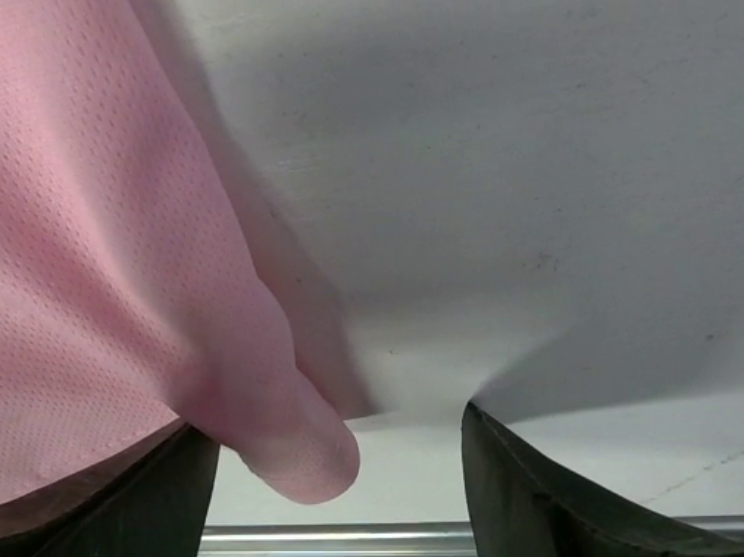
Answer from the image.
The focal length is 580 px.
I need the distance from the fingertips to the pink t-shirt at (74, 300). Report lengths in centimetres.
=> 6.9 centimeters
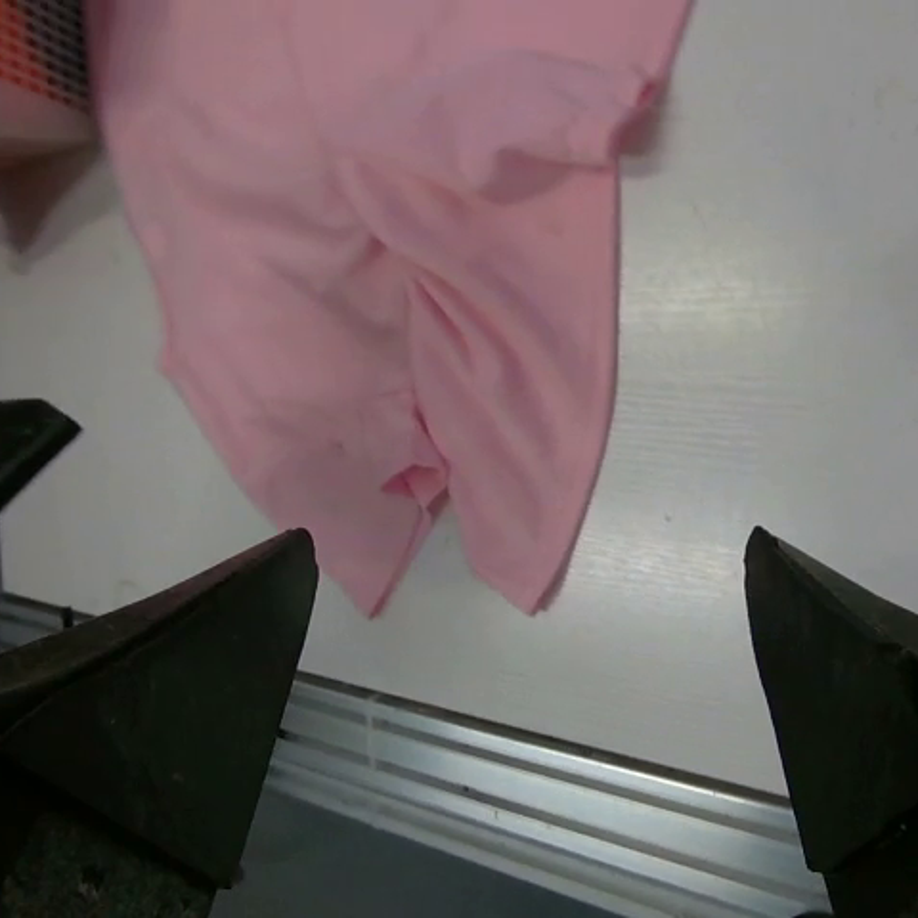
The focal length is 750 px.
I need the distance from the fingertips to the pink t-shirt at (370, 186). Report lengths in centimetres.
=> 36.4 centimeters
